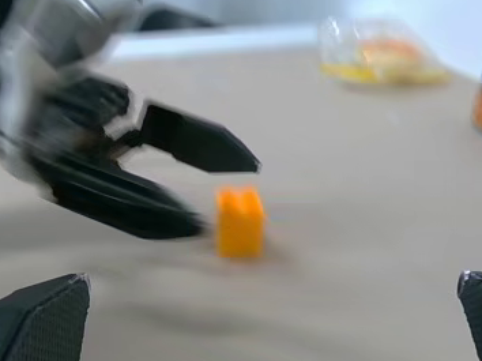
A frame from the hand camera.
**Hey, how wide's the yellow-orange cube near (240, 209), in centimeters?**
Around 3.1 cm, I'd say.

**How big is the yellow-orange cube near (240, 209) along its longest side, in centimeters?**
Estimated 4.6 cm.

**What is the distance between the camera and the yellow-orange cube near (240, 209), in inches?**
Around 13.8 in.

